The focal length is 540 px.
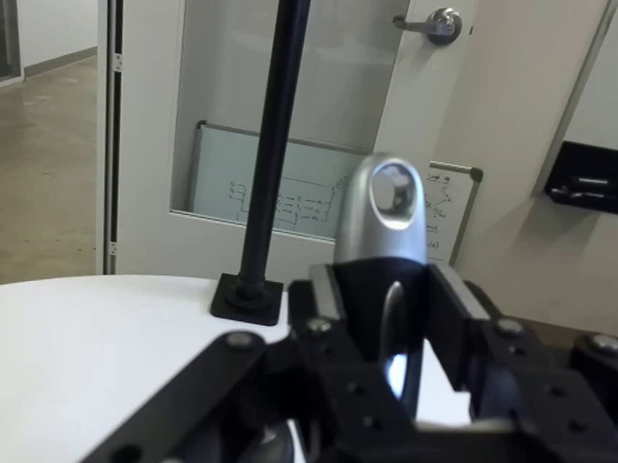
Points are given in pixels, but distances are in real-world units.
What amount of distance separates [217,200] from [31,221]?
37.89 inches

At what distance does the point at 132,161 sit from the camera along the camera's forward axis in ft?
5.71

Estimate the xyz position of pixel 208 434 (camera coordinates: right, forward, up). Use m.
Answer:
(-0.018, 0.095, -0.036)

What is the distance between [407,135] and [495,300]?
2.572 ft

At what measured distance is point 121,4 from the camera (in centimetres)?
153.7

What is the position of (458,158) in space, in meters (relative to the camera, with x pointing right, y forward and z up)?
(0.482, 1.775, 0.237)

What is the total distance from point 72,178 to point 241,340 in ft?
9.58

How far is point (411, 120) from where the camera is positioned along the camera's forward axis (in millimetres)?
1603

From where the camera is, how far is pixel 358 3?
5.059 ft

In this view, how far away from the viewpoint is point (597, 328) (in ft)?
6.75

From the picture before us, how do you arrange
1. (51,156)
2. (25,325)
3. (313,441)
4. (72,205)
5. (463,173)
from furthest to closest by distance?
(51,156) > (72,205) > (463,173) > (25,325) > (313,441)

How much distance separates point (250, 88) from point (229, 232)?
0.48 metres

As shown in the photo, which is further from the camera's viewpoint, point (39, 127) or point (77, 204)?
point (39, 127)

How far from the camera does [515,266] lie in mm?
1960

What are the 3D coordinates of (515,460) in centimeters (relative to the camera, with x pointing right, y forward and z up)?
(3.4, 9.2, -3.8)

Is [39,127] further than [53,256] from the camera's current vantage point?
Yes

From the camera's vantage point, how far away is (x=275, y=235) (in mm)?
1821

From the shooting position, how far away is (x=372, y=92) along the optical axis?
1.66m

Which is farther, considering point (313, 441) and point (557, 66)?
point (557, 66)

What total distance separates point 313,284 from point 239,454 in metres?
0.05

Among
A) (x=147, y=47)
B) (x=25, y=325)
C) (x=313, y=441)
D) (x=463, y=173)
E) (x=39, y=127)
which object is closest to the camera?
(x=313, y=441)

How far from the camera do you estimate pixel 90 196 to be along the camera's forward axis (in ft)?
8.50

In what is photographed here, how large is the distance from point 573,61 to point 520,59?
0.487ft
